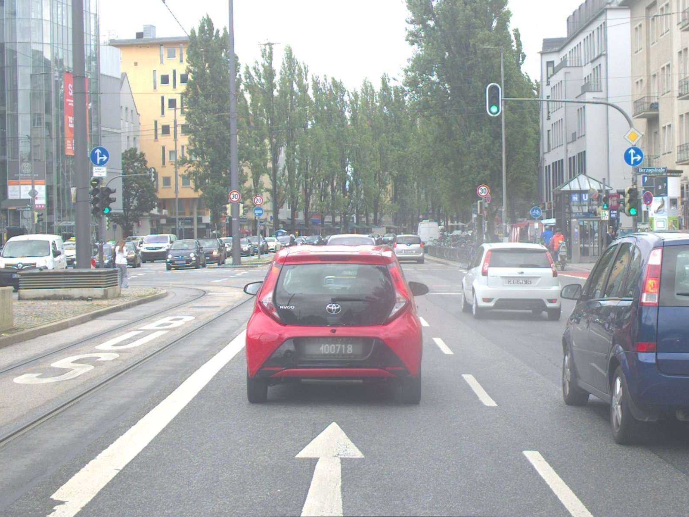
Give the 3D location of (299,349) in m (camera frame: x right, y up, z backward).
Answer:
(-0.39, -0.78, -12.77)

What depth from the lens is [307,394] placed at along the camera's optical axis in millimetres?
14415

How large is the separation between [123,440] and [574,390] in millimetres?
5675

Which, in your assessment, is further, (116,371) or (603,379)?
(116,371)

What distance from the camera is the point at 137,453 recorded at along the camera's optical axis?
10.5 metres

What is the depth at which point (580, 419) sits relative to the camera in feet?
41.8

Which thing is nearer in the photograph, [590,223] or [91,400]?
[91,400]

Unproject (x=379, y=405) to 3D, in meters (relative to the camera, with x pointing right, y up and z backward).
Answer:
(0.31, -1.32, -13.39)

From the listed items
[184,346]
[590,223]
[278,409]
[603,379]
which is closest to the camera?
[603,379]

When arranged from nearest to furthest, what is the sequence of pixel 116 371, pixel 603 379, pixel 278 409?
pixel 603 379, pixel 278 409, pixel 116 371

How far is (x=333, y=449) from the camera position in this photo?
1075 cm

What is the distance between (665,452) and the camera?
10.3m

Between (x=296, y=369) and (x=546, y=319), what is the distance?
1613 centimetres

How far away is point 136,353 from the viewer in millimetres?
19578

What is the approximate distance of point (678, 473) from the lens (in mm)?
9907

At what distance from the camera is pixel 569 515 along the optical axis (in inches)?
321

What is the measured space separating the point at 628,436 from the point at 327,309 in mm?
2820

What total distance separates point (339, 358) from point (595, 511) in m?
4.60

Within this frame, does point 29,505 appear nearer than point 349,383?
Yes

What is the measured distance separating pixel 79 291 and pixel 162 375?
1849 centimetres

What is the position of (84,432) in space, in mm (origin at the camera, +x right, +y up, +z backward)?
(-2021, -1346, -11505)

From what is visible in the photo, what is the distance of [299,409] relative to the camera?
13.3m

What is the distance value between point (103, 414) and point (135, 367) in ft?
16.1
